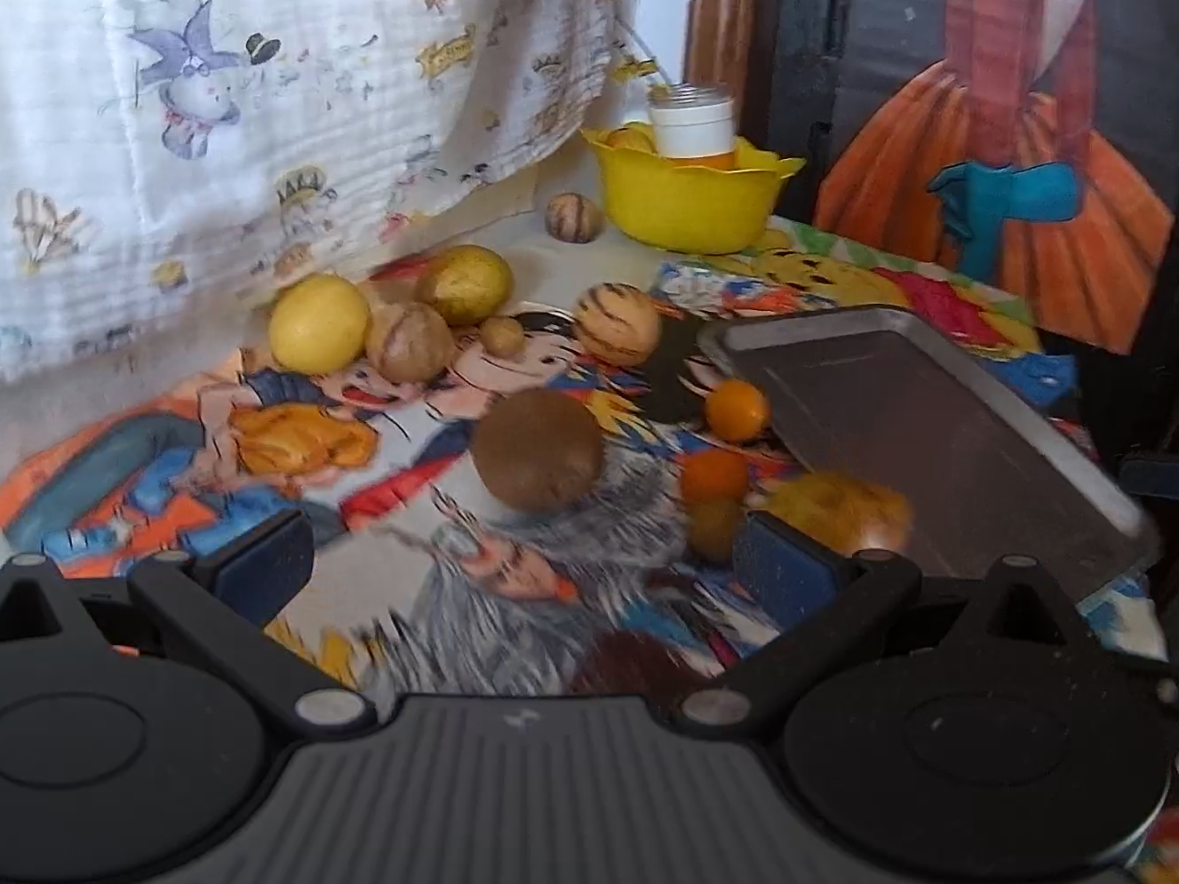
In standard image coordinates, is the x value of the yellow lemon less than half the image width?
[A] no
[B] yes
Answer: B
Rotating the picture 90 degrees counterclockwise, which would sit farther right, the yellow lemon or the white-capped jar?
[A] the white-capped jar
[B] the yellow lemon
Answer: B
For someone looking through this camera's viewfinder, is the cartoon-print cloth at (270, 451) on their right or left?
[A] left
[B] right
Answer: A
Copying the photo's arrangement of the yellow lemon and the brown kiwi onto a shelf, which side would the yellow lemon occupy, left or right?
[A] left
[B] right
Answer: A
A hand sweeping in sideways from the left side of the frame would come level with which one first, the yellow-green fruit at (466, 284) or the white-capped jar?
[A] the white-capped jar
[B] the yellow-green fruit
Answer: B
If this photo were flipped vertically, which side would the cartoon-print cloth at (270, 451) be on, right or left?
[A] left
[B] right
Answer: A
